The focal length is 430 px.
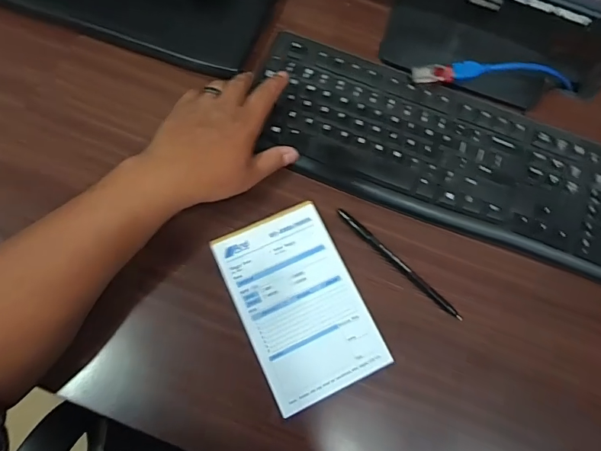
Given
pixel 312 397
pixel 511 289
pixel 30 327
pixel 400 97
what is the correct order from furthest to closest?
pixel 400 97
pixel 511 289
pixel 312 397
pixel 30 327

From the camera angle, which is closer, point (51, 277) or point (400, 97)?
point (51, 277)

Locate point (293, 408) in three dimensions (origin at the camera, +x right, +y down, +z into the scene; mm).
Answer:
(-6, 153, 357)

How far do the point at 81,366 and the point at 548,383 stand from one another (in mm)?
426

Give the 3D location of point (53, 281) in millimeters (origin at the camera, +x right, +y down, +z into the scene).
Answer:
(-185, 42, 320)

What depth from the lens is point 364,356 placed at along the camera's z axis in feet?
1.232

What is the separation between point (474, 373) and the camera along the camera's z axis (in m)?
0.395

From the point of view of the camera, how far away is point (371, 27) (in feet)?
1.701

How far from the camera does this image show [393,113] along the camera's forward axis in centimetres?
44.8

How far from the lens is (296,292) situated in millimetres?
393

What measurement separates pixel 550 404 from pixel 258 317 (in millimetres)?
282

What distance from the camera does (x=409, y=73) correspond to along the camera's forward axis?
0.464 metres

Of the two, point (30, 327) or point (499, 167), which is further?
point (499, 167)

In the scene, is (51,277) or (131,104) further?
(131,104)

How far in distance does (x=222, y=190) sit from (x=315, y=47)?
21.3 centimetres

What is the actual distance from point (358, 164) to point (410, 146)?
5.8 centimetres

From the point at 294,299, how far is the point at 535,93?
0.365 metres

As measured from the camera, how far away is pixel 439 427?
0.381 metres

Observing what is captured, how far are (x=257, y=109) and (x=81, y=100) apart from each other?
22.1 centimetres

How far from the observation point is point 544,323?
40.9 cm

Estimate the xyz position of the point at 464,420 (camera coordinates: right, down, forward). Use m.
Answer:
(0.149, 0.176, 0.386)

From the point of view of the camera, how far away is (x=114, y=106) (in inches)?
19.02

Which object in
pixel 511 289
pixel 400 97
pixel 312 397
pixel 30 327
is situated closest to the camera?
pixel 30 327
